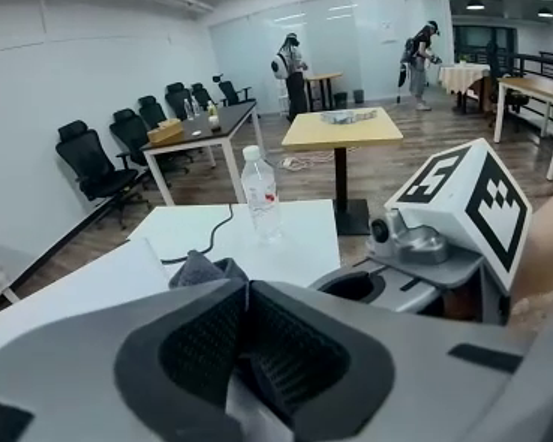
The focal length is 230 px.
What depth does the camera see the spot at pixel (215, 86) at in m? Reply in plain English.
The spot at pixel (215, 86) lies at roughly 4.35 m from the camera.

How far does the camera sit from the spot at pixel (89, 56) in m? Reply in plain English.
The estimated depth of the spot at pixel (89, 56) from the camera is 1.68 m.

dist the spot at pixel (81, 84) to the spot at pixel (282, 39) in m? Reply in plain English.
The vector from the spot at pixel (81, 84) to the spot at pixel (282, 39) has a length of 3.86 m.

